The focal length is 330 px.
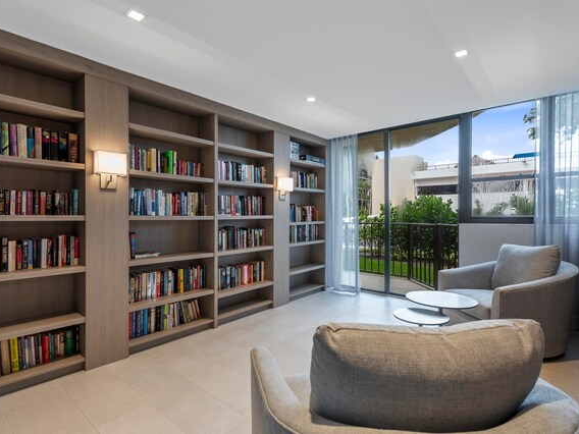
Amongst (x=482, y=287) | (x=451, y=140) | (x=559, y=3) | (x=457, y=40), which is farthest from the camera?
(x=451, y=140)

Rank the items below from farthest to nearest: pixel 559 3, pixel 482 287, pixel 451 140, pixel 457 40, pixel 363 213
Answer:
pixel 363 213 > pixel 451 140 > pixel 482 287 > pixel 457 40 > pixel 559 3

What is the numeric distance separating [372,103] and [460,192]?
1655 mm

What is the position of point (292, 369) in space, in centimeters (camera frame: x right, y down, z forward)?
(2, 121, 266)

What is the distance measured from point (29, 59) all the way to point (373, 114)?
3323mm

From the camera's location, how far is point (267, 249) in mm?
4290

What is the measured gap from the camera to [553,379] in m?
2.43

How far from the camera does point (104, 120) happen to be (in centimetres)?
278

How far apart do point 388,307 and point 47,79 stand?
169 inches

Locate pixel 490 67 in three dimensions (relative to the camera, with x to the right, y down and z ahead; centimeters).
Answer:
(168, -125, 277)

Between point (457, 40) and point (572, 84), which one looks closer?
point (457, 40)

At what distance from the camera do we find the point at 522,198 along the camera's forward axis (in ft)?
12.5

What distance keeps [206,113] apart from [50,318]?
2.38m

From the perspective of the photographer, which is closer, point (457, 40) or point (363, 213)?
point (457, 40)

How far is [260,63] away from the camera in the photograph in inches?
107

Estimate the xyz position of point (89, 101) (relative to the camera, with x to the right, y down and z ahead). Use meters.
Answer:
(-1.59, -0.92, 2.69)

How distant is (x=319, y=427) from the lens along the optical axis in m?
0.86

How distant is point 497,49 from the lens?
2.47m

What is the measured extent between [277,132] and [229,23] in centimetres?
229

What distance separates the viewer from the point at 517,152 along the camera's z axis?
3854 mm

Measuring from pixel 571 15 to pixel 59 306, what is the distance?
4263 millimetres

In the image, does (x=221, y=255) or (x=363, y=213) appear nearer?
(x=221, y=255)

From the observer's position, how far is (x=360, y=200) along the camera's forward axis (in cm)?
533
